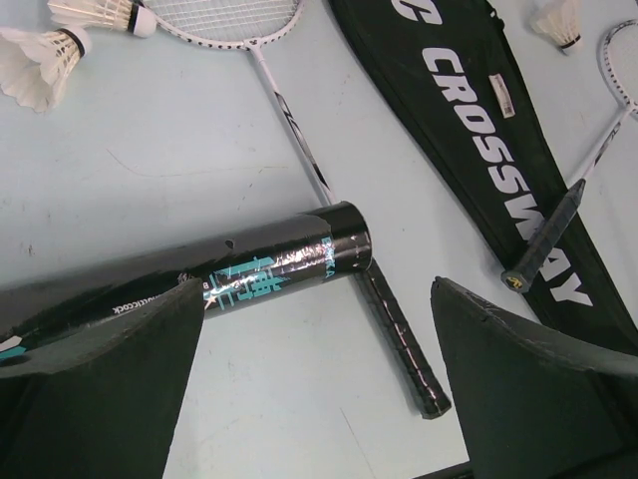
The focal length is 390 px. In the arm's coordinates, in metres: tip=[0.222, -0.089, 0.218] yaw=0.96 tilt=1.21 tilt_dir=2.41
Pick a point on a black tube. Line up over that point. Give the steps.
Black tube: pixel (250, 268)
Spot straight below the gripper: (250, 333)
Error right in the image ≈ -0.010 m
Error up in the image ≈ 0.042 m
Image right, in the arm's axes = (cos(yaw), sin(yaw)) = (cos(0.96), sin(0.96)) = (0.574, 0.819)
Image up, in the arm's axes = (-sin(yaw), cos(yaw)) = (-0.819, 0.574)
Move = error right × image right + error up × image up = -0.010 × (0.574, 0.819) + 0.042 × (-0.819, 0.574) = (-0.040, 0.016) m
Goal = tip + move = (0.222, -0.089) + (-0.040, 0.016) = (0.182, -0.073) m
Length of the move = √((-0.040)² + 0.016²) = 0.043 m
Lined up before moving (within 0.02 m)? 0.043 ≥ 0.02, so no
